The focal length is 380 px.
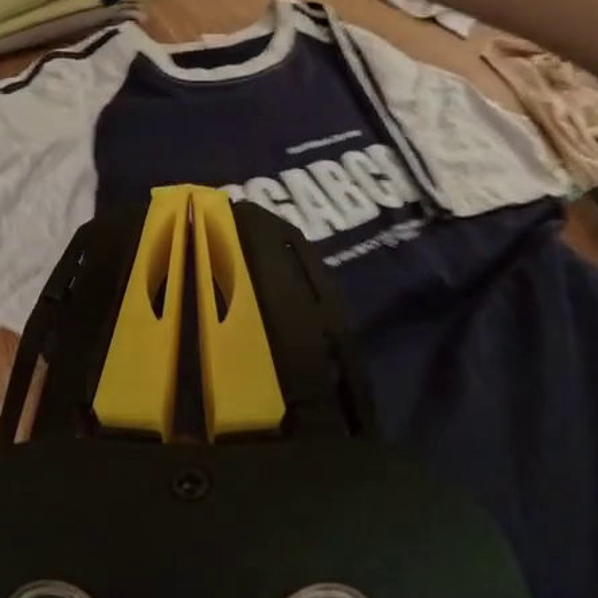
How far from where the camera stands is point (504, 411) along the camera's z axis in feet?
0.847

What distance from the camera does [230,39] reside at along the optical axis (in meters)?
0.359

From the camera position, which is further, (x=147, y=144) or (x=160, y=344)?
(x=147, y=144)

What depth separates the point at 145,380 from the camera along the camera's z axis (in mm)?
69

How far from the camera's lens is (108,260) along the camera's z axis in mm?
84

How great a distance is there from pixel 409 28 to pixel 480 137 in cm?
28.9

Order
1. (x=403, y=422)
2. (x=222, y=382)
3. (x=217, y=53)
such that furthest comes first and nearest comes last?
(x=217, y=53) → (x=403, y=422) → (x=222, y=382)

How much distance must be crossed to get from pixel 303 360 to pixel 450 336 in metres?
0.235

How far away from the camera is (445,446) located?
0.779 feet

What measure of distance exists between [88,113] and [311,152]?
20.1 cm

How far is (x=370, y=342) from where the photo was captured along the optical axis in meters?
0.263

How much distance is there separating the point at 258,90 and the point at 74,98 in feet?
0.597

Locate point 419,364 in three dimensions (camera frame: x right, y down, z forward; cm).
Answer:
(8.4, 4.8, 26.4)

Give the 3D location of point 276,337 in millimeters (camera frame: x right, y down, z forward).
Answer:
(-5, 8, 81)

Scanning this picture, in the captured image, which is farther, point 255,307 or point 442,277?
point 442,277

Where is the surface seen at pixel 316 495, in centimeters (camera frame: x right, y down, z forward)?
(0.4, 3.1, 5.7)

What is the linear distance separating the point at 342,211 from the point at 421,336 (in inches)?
4.48

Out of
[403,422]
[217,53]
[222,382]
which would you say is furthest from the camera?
[217,53]

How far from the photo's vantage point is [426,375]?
260 mm

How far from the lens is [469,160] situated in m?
0.364

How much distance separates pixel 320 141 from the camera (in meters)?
0.327

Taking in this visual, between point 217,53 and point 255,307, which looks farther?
point 217,53

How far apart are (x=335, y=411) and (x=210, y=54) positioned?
393 millimetres
